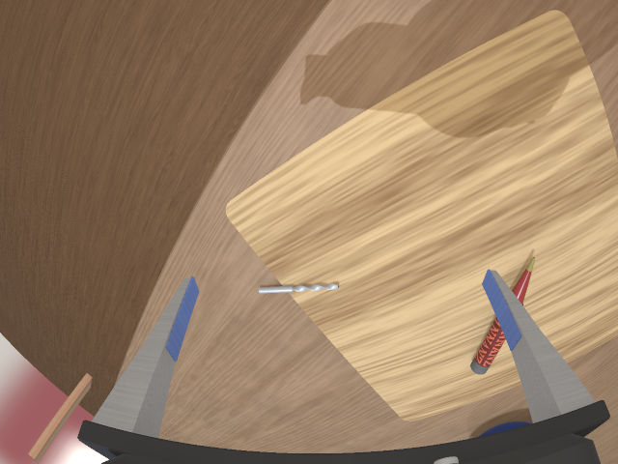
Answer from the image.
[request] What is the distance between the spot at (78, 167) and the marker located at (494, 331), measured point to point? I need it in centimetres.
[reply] 179.2
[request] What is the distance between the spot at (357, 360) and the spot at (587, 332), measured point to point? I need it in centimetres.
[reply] 24.9
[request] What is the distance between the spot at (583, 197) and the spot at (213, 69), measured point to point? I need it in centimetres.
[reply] 117.3
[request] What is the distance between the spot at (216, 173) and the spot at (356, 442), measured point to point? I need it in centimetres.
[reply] 39.3
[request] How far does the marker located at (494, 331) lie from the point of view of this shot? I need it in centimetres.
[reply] 24.8
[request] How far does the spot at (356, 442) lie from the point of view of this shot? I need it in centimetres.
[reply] 39.4
